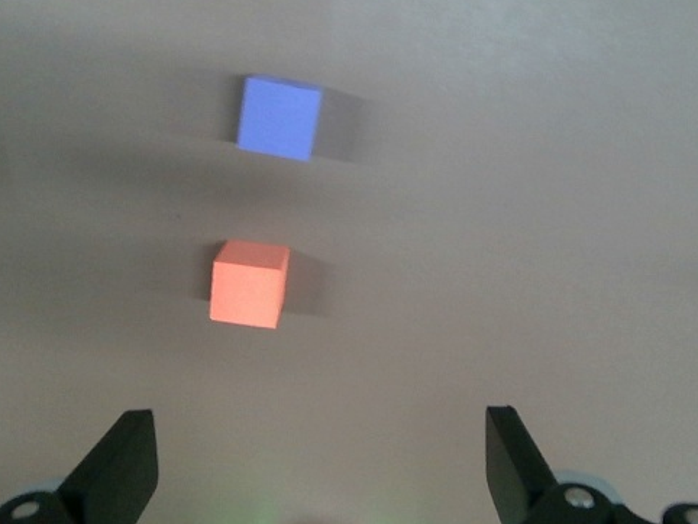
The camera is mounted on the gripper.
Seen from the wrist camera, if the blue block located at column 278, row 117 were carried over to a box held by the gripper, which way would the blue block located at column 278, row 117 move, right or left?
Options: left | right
right
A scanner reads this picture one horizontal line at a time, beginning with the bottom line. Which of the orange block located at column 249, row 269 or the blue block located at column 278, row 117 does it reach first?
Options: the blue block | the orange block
the orange block
